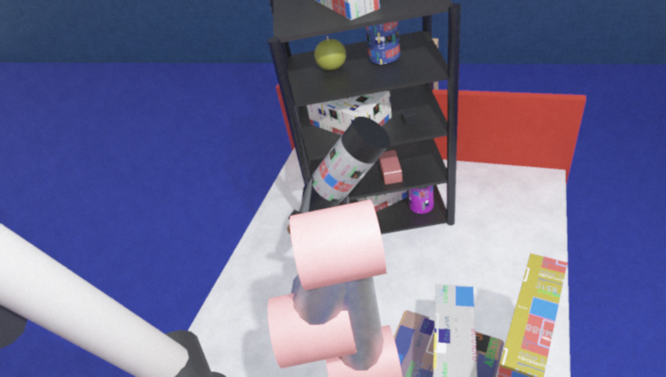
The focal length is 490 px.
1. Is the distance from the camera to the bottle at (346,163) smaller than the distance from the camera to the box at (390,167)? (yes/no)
yes
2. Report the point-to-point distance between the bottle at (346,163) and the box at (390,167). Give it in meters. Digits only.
0.31
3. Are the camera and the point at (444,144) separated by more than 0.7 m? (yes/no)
yes
